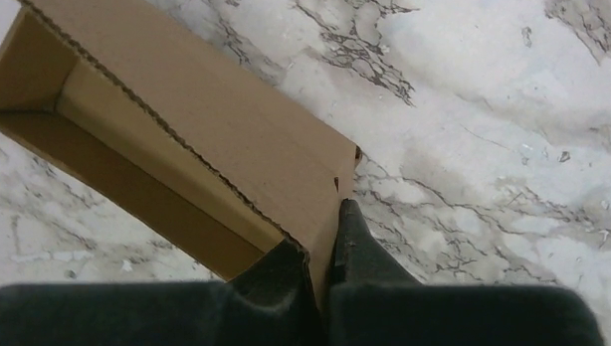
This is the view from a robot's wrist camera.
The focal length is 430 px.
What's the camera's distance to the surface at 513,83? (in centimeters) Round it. 25 cm
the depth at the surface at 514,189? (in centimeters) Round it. 26 cm
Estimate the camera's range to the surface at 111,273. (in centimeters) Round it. 30 cm
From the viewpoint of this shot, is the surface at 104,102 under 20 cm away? no
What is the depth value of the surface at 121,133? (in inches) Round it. 11 in
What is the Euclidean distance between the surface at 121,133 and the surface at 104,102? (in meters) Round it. 0.02 m
